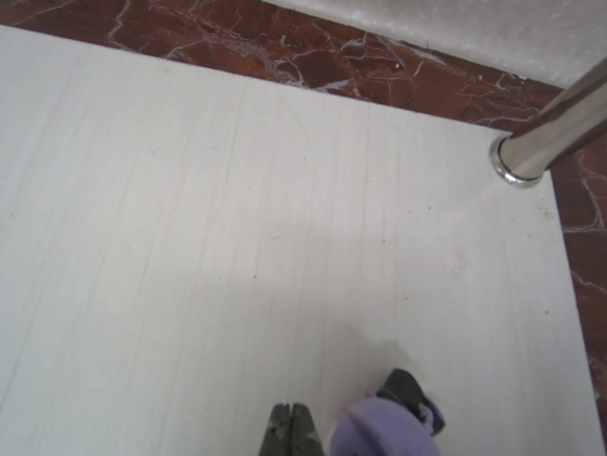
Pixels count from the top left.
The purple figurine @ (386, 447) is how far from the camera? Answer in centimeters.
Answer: Close to 8.7 cm.
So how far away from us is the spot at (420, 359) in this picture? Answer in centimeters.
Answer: 13.2 cm from the camera.
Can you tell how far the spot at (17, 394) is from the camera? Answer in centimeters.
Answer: Looks like 10.1 cm.
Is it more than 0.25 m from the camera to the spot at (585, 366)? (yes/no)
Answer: no
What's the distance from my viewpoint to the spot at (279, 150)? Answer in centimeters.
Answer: It's roughly 15.6 cm from the lens.
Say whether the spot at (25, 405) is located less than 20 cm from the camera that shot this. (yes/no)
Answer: yes
